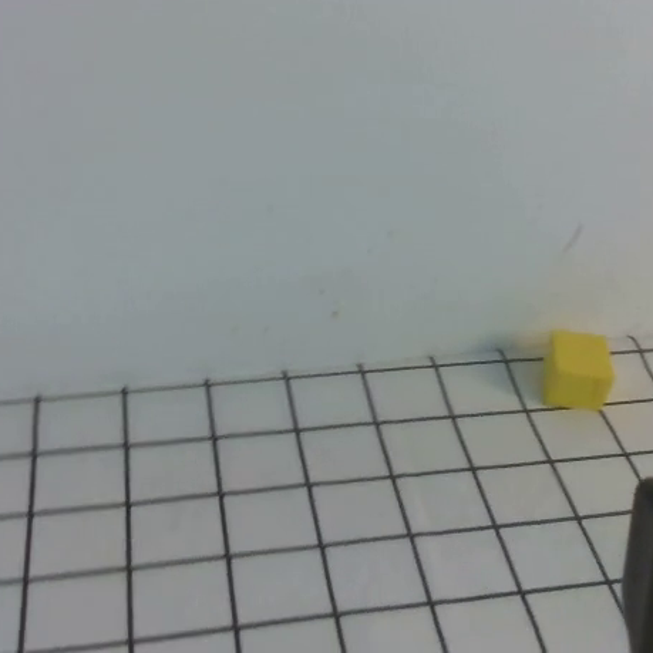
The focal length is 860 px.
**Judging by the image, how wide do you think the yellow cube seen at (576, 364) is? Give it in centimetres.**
5

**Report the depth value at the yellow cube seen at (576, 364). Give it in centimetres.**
59

